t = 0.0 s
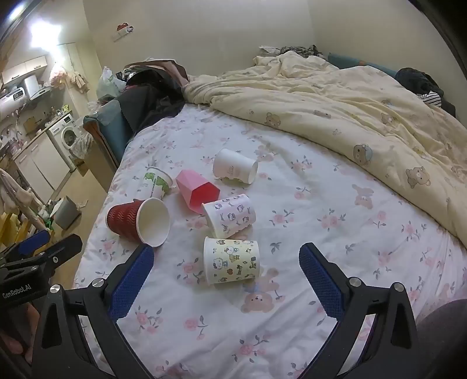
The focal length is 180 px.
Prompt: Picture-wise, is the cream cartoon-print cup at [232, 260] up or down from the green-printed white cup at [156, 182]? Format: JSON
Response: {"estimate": "down"}

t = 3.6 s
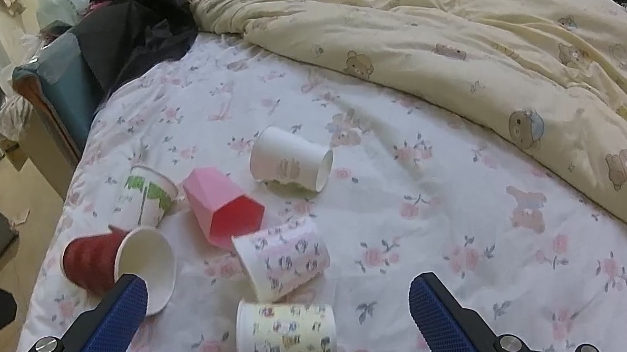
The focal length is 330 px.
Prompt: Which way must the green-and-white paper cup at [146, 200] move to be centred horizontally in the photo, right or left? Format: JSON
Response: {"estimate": "right"}

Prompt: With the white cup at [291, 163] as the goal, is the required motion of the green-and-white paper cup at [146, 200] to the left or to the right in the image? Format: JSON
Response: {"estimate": "right"}

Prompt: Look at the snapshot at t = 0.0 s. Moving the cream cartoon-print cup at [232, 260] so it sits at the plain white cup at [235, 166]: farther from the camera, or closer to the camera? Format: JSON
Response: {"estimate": "farther"}

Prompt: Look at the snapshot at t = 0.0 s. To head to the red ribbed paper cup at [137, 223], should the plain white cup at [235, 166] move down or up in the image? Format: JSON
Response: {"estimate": "down"}

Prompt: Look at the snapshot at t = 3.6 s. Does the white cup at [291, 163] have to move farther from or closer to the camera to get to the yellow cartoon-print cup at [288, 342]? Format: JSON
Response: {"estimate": "closer"}

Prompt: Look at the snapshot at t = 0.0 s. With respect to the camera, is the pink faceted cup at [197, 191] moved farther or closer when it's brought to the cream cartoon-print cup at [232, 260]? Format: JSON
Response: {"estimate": "closer"}

